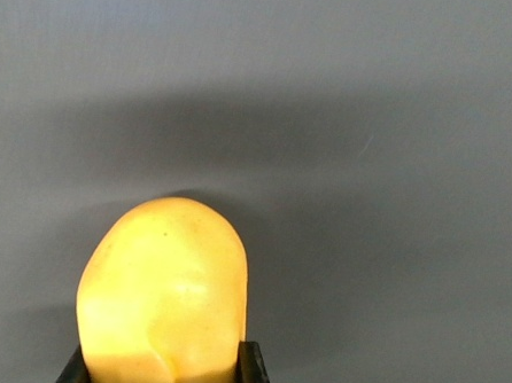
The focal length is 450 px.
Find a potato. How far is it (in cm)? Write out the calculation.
Location: (162, 295)
Opposite edges: (79, 333), (245, 333)
Size in pixels = 245 - 79 = 166 px
Physical size: about 5.4 cm
Distance = focal length * physical size / size in pixels = 450 * 5.4 / 166 = 14.6 cm
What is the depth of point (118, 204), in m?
0.170
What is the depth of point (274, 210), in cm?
17.5
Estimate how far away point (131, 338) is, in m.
0.133
